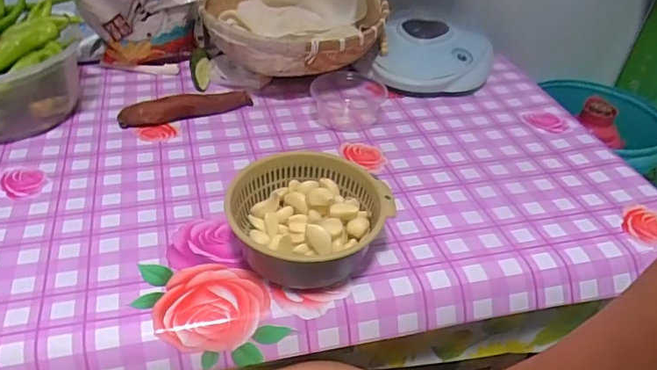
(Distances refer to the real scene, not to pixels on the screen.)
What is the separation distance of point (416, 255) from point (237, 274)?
0.625 ft

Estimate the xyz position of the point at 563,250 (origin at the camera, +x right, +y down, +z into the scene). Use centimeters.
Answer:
(25.4, 7.2, 55.9)

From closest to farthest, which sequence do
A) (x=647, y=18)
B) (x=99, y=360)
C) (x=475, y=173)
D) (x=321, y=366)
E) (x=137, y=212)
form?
(x=99, y=360) < (x=321, y=366) < (x=137, y=212) < (x=475, y=173) < (x=647, y=18)

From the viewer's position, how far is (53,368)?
41.4 centimetres

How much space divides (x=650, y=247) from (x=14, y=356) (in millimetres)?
655

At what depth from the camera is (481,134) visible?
0.74 m

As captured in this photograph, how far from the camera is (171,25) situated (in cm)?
76.8

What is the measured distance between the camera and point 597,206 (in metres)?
0.63

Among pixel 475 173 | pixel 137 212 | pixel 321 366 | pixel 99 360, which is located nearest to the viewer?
pixel 99 360

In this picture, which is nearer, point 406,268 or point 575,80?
point 406,268

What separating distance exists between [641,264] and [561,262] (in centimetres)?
8.9

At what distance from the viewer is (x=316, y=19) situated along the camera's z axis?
0.91m

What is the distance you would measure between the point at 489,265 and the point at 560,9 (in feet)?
2.77

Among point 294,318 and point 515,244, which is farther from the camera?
point 515,244

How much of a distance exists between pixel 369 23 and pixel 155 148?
1.479 ft

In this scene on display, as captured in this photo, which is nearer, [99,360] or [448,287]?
[99,360]

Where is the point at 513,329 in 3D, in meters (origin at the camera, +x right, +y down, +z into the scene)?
(0.214, 0.168, 0.593)

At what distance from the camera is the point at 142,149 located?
0.64 meters

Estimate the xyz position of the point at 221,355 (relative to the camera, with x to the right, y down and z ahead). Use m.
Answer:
(-0.100, 0.159, 0.451)

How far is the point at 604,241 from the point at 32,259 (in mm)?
620

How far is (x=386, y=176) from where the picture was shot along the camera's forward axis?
0.65 meters

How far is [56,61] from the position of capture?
594 millimetres

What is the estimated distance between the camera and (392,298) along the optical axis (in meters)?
0.49
